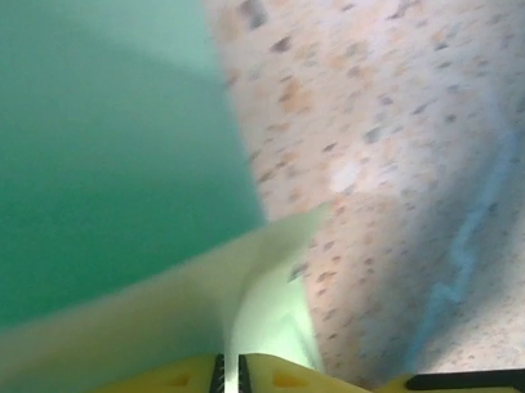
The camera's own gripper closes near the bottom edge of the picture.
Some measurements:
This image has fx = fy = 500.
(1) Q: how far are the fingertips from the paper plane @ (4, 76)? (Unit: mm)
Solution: 66 millimetres
